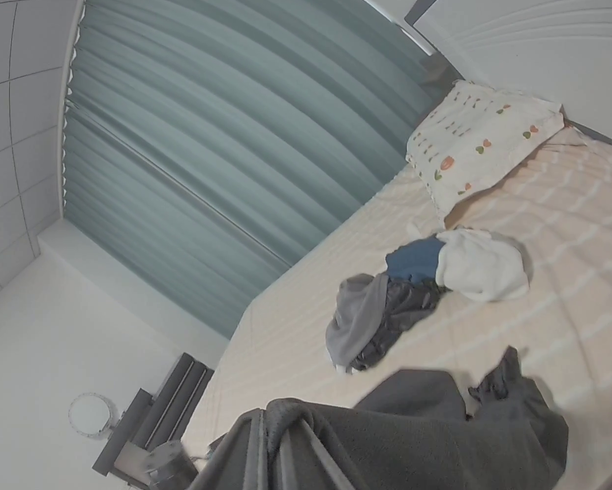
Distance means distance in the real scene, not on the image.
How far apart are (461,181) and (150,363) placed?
11.064ft

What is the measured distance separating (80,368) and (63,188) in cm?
215.2

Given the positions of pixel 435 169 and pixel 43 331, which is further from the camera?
pixel 43 331

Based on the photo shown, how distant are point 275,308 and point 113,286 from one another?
2355mm

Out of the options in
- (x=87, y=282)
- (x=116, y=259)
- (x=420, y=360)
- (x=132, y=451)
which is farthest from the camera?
(x=116, y=259)

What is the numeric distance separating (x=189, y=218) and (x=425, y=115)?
1.90 meters

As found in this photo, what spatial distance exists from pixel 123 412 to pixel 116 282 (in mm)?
1562

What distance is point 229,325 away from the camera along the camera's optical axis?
9.550ft

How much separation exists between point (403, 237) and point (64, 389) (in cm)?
345.0

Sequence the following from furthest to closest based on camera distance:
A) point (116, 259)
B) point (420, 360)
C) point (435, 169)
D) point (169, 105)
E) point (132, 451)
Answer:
point (116, 259) → point (132, 451) → point (169, 105) → point (435, 169) → point (420, 360)

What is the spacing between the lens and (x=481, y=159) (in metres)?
0.59

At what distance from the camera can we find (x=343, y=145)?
154.2 centimetres

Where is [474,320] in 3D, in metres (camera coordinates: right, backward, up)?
(0.320, -0.429, -0.129)

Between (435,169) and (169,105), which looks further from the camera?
(169,105)

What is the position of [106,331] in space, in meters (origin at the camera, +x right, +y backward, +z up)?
(-2.406, -2.384, -1.006)

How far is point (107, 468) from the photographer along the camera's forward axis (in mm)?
1367

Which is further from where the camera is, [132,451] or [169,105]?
[132,451]

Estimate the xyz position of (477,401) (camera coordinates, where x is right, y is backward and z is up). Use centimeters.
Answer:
(27.3, -31.4, -22.4)

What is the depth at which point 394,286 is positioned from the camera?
0.57 m

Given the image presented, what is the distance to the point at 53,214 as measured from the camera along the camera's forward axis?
7.338 ft

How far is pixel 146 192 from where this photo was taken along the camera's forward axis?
6.576ft

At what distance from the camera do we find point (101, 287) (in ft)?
7.76

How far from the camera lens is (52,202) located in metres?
2.12
